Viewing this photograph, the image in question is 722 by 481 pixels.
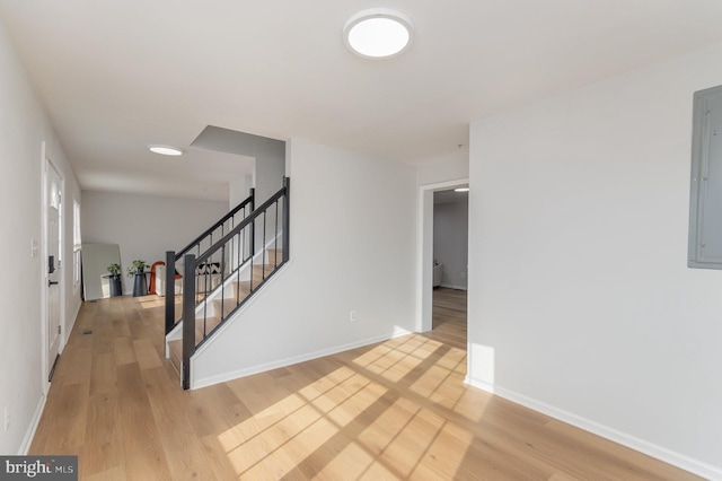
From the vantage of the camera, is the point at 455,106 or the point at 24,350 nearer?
the point at 24,350

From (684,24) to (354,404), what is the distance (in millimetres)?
3067

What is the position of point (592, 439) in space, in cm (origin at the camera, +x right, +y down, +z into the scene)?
(153, 131, 213)

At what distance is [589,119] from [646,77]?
35cm

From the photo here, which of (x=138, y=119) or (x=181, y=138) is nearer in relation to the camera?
(x=138, y=119)

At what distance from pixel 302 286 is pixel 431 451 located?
6.61 ft

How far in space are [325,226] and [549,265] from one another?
2253mm

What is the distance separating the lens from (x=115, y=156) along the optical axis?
4.32 m

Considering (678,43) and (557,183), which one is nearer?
(678,43)

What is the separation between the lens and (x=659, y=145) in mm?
1975

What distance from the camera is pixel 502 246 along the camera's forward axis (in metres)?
2.72

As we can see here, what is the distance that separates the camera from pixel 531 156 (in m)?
2.55

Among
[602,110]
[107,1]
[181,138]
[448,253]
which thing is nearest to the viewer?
[107,1]

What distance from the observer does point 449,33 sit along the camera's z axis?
5.52 feet

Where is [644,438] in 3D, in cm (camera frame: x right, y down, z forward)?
(176, 123, 201)

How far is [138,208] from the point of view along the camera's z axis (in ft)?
26.8

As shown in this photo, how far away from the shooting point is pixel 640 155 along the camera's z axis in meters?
2.04

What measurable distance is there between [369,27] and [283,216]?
2168mm

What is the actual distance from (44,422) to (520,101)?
4154 mm

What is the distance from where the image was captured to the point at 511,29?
1657mm

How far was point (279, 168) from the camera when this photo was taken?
14.6ft

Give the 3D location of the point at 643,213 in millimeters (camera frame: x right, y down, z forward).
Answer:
(1771, -166, 2027)

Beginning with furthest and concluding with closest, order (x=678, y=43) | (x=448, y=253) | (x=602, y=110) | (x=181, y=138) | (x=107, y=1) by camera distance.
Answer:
(x=448, y=253)
(x=181, y=138)
(x=602, y=110)
(x=678, y=43)
(x=107, y=1)
